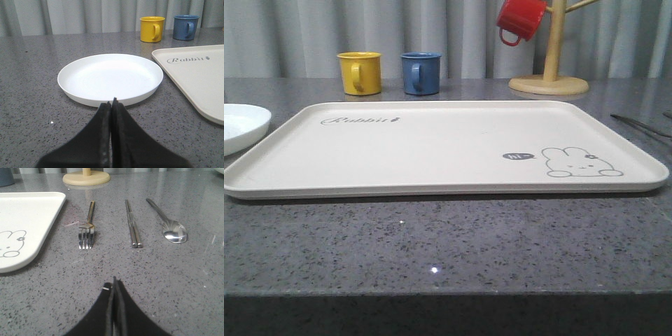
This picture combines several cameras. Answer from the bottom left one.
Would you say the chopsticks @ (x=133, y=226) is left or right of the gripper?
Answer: right
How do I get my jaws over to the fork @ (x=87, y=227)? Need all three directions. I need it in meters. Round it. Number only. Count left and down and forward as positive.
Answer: 0.04, -0.01, 0.16
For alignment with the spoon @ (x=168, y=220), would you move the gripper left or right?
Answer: right
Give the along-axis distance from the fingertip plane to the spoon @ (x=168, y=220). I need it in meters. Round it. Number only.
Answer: 0.20
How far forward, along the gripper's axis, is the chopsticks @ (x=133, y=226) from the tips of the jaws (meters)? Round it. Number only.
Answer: 0.18
